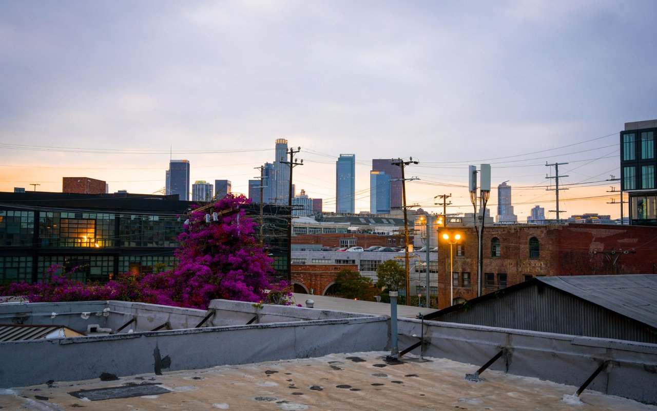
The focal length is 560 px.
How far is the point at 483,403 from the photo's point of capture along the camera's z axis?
281 inches

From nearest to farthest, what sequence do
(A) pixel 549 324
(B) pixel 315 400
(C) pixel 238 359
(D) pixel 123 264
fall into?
(B) pixel 315 400 → (C) pixel 238 359 → (A) pixel 549 324 → (D) pixel 123 264

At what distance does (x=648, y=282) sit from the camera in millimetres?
19812

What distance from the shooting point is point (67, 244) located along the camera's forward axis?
2137 inches

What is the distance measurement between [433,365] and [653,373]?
3.35 m

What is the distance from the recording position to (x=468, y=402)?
721cm

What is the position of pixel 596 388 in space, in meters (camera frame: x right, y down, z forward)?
(3.66, 2.50, 7.66)

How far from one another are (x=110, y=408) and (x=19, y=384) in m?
1.77

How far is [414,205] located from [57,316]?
3190 cm

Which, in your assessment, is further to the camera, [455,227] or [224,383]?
[455,227]

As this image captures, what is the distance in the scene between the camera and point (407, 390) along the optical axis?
7.73m

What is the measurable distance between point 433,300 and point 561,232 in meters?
20.8

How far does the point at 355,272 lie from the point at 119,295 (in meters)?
59.9

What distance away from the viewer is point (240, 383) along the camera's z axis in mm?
7816

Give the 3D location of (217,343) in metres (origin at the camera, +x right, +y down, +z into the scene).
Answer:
(-1.78, 2.21, 8.99)

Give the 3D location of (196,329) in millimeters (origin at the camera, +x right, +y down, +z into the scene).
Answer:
(-2071, 1943, 8773)

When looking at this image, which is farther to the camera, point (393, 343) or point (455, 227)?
point (455, 227)

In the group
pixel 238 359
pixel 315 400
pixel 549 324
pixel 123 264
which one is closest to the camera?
pixel 315 400

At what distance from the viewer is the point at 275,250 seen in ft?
217

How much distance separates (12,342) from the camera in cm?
725

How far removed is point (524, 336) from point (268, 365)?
411 cm

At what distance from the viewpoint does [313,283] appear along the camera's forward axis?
7838 centimetres

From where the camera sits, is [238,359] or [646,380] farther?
[238,359]
